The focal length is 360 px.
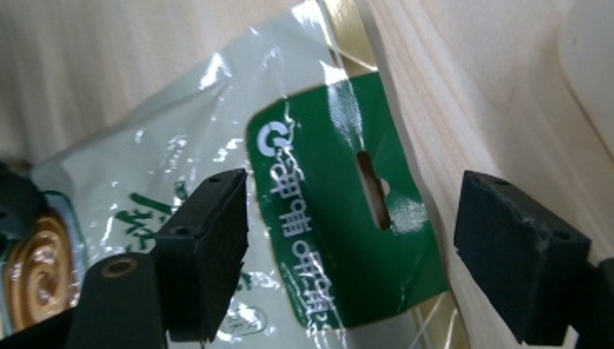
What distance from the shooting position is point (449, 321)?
0.111m

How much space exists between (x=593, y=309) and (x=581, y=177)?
6.0cm

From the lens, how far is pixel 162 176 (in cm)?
13.1

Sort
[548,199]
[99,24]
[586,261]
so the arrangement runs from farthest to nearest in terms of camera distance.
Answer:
[99,24] > [548,199] > [586,261]

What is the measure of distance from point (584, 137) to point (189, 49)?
0.144 metres

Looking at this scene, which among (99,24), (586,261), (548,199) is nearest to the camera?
(586,261)

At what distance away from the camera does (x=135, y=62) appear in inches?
6.06

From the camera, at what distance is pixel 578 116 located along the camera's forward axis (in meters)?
0.107

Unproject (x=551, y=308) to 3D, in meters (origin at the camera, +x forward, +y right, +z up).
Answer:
(0.065, 0.045, -0.024)

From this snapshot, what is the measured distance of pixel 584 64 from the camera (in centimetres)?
8.9

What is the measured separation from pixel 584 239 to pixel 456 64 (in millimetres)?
75

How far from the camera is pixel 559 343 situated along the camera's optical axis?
68 millimetres

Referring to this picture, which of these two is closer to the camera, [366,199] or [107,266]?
[107,266]

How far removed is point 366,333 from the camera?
111mm

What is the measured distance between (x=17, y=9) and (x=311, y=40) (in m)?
0.155

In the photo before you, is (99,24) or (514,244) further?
(99,24)

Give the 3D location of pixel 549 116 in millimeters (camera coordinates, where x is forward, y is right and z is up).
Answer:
(110, 75, 18)

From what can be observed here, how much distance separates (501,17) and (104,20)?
6.35 inches

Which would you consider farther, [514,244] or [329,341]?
[329,341]

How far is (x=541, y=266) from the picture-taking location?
2.48 inches

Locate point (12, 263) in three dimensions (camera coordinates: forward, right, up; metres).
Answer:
(0.138, -0.110, -0.033)

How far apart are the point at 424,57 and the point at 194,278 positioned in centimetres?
10.0

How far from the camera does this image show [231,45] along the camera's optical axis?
13.3 centimetres
